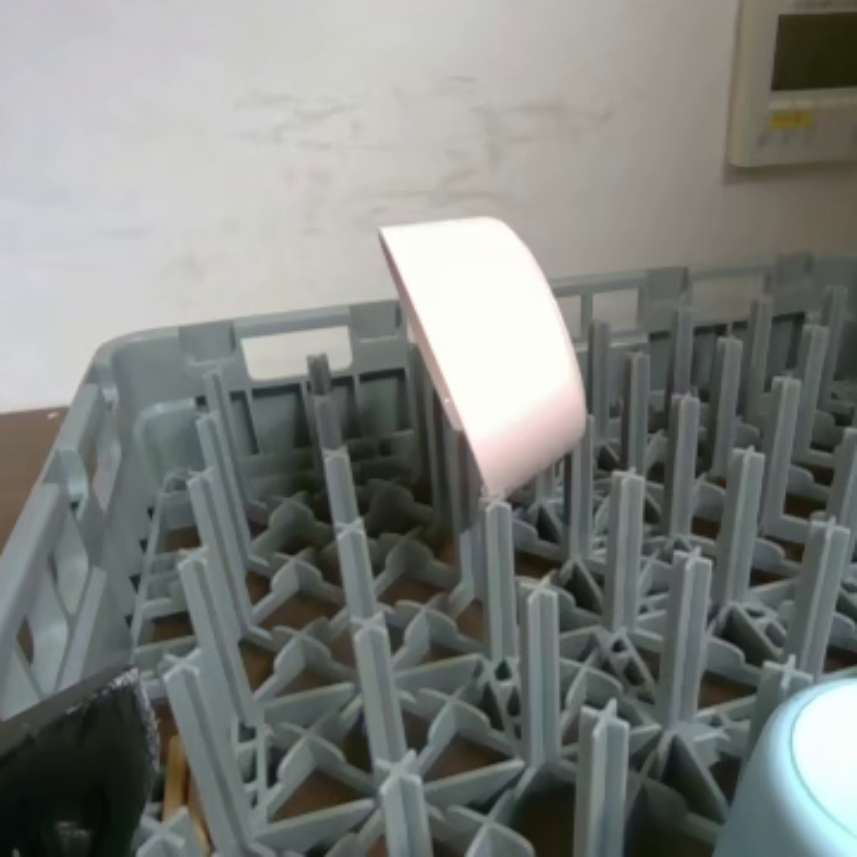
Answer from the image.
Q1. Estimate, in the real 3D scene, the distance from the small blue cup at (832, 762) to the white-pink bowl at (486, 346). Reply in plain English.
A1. The actual distance between the small blue cup and the white-pink bowl is close to 16 centimeters.

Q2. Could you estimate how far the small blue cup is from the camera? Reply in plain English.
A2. From the lens, the small blue cup is about 17 centimeters away.

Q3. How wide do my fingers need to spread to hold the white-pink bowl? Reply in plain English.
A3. To fit around the white-pink bowl, the fingers should spread 6 centimeters.

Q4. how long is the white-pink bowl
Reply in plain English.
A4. From one end to the other, the white-pink bowl is roughly 10 centimeters.

